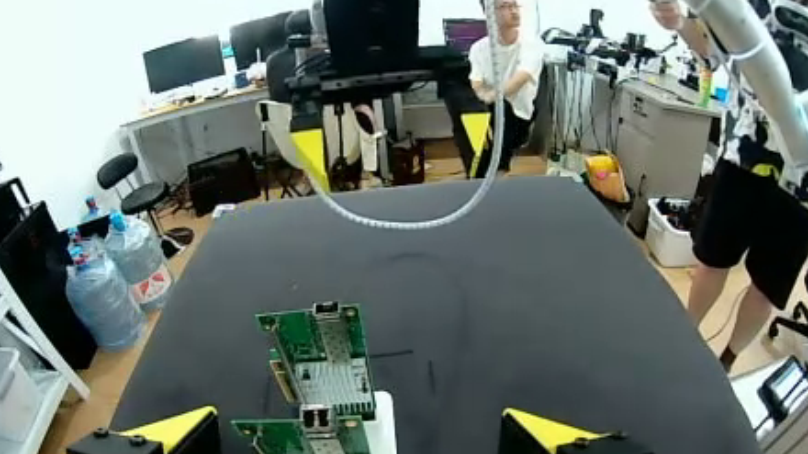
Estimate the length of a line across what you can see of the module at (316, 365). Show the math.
True size ~ 6.7 cm
Endpoints: (274, 373), (367, 357)
Size in pixels = sqrt((367 - 274)**2 + (373 - 357)**2) = 94 px
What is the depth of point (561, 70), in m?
2.014
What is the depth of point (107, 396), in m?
1.298
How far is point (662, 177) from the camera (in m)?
1.448
